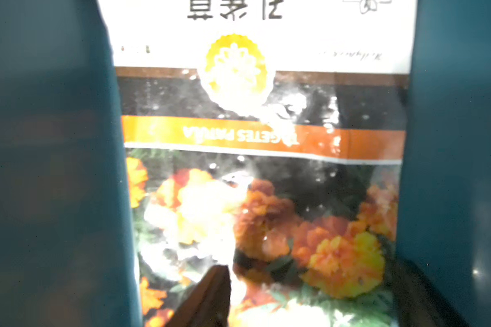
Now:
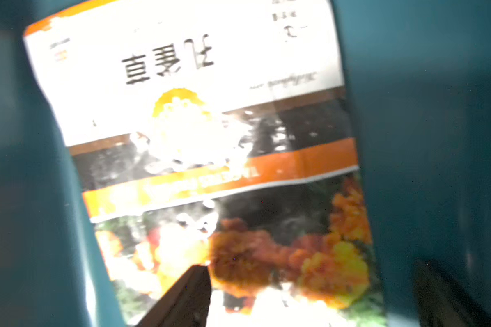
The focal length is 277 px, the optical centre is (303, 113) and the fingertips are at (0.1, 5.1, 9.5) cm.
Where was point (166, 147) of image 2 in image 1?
[212, 91]
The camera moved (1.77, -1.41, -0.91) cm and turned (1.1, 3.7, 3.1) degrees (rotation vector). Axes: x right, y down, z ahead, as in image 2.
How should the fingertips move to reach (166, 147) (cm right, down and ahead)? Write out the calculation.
In image 1: (212, 91)
Lens distortion: small
With the camera's turn undone = (212, 91) rotated by (-1.1, -3.7, -3.1) degrees = (191, 101)
Shift in y = 101 - 147 = -46 px
Pixels from centre = 101 - 113 = -12 px
Depth = (focal length * move down - pixels from centre * move ahead) / shift = (277 * (-1.41) - (-12) * (-0.91)) / (-46) = (-390.57 - 10.92) / (-46) = -401.49 / (-46) = 8.7 cm
Right of the camera = (x - centre x) * depth / focal length = (166 - 303) * 8.7 / 277 = -4.3 cm
Down from the camera = (y - centre y) * depth / focal length = (147 - 113) * 8.7 / 277 = 1.1 cm
Offset = (right, down, depth) - fingertips = (-4.3, 1.1, 8.7) - (0.1, 5.1, 9.5) = (-4.4, -4.0, -0.8) cm
If I closed now, would that point be between the fingertips? no
